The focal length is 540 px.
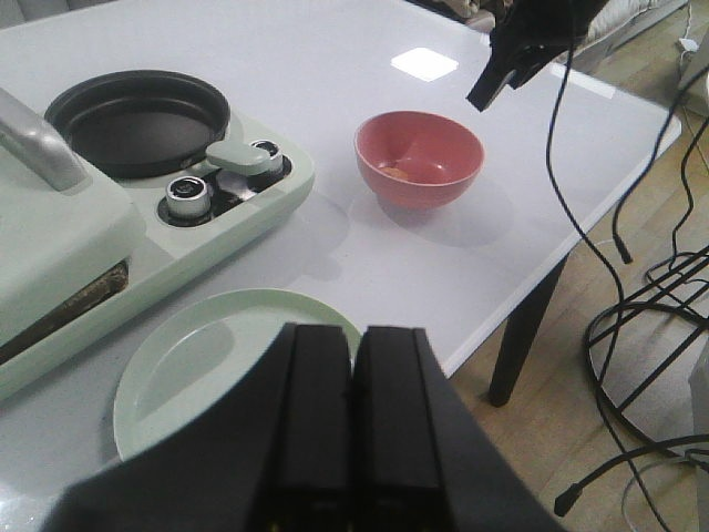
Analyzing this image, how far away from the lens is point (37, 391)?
15.50 inches

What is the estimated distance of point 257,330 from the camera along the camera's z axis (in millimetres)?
442

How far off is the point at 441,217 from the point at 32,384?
1.285 ft

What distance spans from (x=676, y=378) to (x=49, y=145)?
59.15 inches

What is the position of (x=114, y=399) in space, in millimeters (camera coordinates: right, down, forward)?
(-174, 114, 395)

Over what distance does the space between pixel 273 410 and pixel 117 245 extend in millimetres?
326

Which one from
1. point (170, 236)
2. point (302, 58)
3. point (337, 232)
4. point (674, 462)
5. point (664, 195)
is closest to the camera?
point (170, 236)

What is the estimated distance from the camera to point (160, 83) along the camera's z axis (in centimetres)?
57.9

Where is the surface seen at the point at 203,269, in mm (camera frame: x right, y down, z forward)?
(-127, 24, 455)

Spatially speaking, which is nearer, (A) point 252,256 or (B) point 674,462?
(A) point 252,256

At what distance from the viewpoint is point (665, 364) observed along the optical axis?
1.205 metres

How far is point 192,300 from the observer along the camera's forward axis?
46.4cm

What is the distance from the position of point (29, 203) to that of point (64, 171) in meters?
0.031

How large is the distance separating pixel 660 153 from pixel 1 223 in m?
0.723

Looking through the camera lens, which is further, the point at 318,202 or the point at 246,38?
the point at 246,38

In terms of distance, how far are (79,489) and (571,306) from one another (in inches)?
64.04

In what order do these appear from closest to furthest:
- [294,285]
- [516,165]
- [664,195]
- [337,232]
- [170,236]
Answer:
[170,236] → [294,285] → [337,232] → [516,165] → [664,195]

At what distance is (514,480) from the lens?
7.2cm

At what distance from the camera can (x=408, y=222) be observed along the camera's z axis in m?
0.566

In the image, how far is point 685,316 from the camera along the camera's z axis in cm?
154.0

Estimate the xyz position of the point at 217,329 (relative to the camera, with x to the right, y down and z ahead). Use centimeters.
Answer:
(-11.1, 7.1, 43.8)

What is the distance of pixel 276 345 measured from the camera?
4.07 inches

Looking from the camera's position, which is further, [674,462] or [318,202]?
[674,462]
